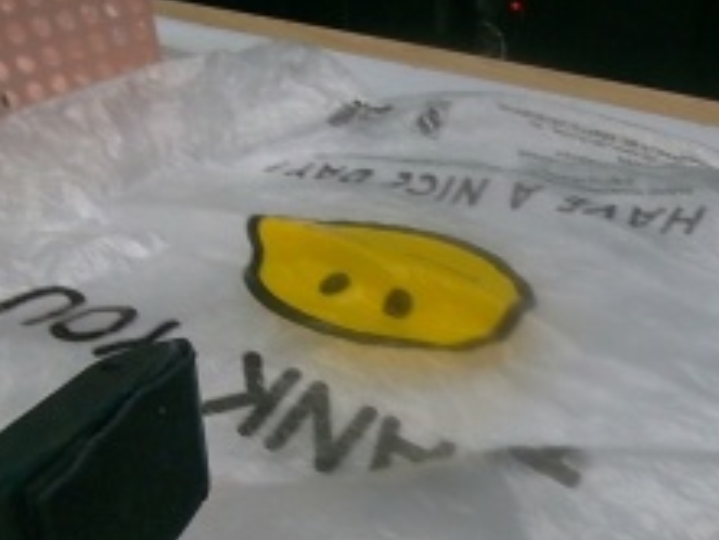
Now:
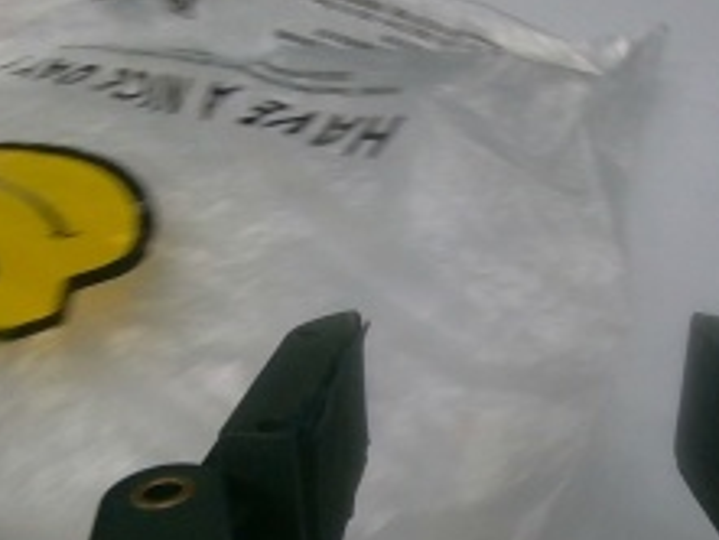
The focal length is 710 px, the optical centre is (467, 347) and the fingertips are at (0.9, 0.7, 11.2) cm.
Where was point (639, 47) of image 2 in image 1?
out of view
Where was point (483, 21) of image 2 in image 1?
[698, 151]
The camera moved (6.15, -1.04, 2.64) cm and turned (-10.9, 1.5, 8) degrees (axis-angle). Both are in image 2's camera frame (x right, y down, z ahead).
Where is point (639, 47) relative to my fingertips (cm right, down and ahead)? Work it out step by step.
In image 1: out of view, so can't triangulate
Depth ~ 25.5 cm
Right of the camera = (x - centre x) * depth / focal length = (639 - 467) * 25.5 / 710 = 6.2 cm
Down from the camera = (y - centre y) * depth / focal length = (47 - 347) * 25.5 / 710 = -10.8 cm
From the fingertips = (right, down, depth) - fingertips = (6.2, -10.8, 25.5) - (0.9, 0.7, 11.2) = (5.3, -11.5, 14.3) cm
Between the fingers? no
